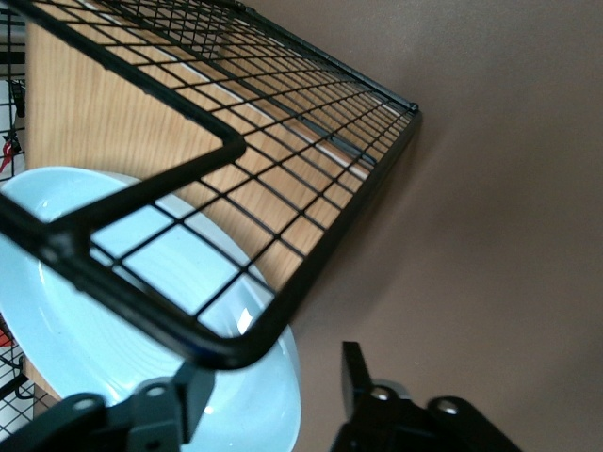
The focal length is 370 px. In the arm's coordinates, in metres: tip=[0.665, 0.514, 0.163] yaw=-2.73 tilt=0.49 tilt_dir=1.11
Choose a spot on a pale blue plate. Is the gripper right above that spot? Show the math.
Pale blue plate: at (171, 259)
Where the gripper would land: (279, 360)
Gap right in the image ≈ -0.052 m
Gap up in the image ≈ 0.041 m
Image right, in the arm's axes = (cos(yaw), sin(yaw)) = (cos(-2.73), sin(-2.73)) = (-0.916, -0.400)
Image up, in the arm's axes = (-sin(yaw), cos(yaw)) = (0.400, -0.916)
Move = gap right × image right + gap up × image up = -0.052 × (-0.916, -0.400) + 0.041 × (0.400, -0.916) = (0.064, -0.017) m
New position = tip + move = (0.665, 0.514) + (0.064, -0.017) = (0.729, 0.497) m
Length of the move = √(0.064² + (-0.017)²) = 0.066 m
Lined up (within 0.02 m)? 0.066 ≥ 0.02, so no
